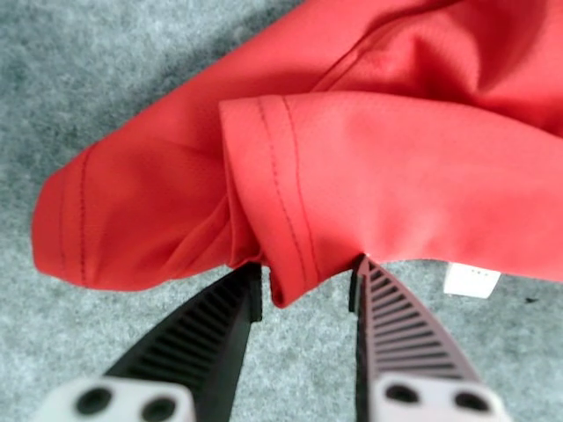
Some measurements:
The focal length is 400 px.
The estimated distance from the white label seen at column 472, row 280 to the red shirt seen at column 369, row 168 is 0.06 metres.
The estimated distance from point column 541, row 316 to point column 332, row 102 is 0.11 metres.
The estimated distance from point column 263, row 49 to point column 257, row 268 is 0.07 metres.
